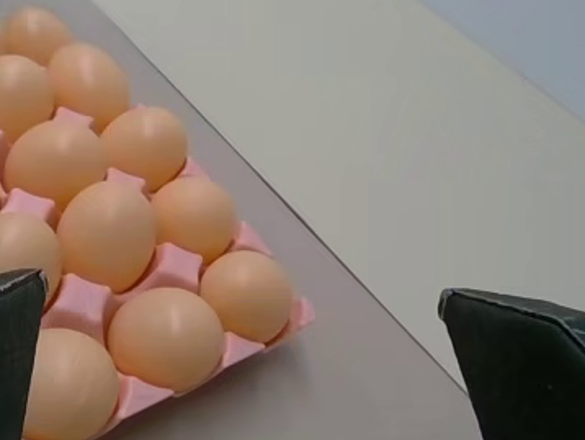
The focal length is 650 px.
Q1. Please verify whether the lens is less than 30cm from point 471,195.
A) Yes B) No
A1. B

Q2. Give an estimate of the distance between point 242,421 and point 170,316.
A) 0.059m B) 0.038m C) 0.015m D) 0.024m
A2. A

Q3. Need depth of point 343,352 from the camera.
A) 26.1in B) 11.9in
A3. B

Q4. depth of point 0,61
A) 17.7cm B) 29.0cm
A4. B

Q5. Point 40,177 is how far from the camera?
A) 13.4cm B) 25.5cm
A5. B

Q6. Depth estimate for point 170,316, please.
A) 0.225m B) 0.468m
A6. A

